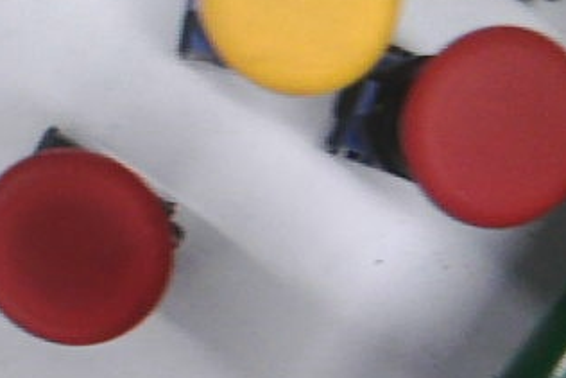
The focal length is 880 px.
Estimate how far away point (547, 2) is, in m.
0.24
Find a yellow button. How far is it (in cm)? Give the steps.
Position in the image: (296, 2)
Edge pixels: (201, 12), (396, 12)
Span in the image = 396 - 201 = 195 px
True span ≈ 3.6 cm
Distance = focal length * true span / span in the image = 880 * 3.6 / 195 = 16.2 cm
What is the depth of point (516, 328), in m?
0.26
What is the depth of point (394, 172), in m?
0.21
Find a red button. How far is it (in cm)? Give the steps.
Position in the image: (72, 233)
Edge pixels: (1, 175), (144, 318)
Span in the image = sqrt((144 - 1)^2 + (318 - 175)^2) = 202 px
True span ≈ 3.8 cm
Distance = focal length * true span / span in the image = 880 * 3.8 / 202 = 16.6 cm
